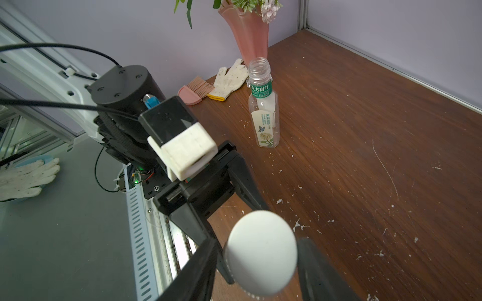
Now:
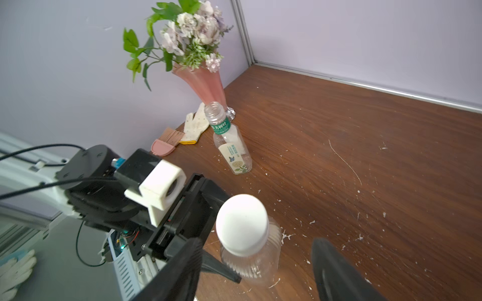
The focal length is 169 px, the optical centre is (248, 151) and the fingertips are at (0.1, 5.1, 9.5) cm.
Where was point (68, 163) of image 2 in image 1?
[100, 79]
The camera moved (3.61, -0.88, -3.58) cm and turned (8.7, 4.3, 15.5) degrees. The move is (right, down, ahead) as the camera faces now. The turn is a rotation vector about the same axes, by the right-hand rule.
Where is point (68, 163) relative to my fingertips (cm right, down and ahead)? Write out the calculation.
In image 1: (100, 79)
Lens distortion: small, but non-square pixels can throw off triangulation
Depth by eye ≈ 21.7 cm
Right of the camera ≈ -23.3 cm
Down from the camera ≈ 1.4 cm
From the fingertips = (right, down, depth) - fingertips = (-23.3, 1.4, 21.7) - (0.1, 5.1, 9.5) = (-23.4, -3.7, 12.2) cm
If I closed now, would that point be between the fingertips? no
